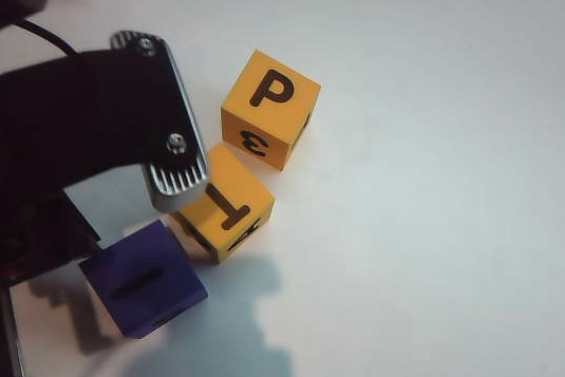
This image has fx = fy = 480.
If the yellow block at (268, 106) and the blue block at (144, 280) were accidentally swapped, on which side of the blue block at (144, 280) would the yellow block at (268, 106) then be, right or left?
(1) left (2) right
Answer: 1
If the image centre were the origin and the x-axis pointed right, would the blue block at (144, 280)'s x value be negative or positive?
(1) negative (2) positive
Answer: 1
